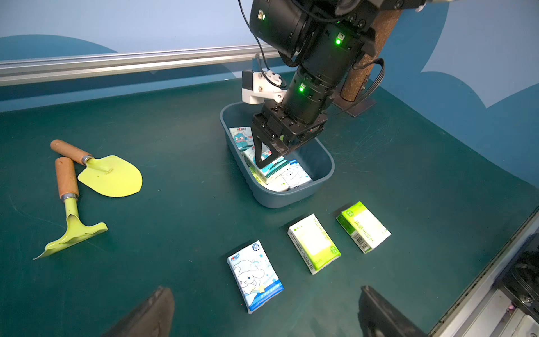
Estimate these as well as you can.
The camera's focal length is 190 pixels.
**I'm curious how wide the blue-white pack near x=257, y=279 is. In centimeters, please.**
5.0 cm

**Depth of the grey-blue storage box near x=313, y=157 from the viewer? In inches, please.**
15.3 in

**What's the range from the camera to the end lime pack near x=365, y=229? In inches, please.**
12.3 in

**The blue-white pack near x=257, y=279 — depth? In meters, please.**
0.249 m

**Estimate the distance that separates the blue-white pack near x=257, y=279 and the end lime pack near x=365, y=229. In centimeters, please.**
19.3 cm

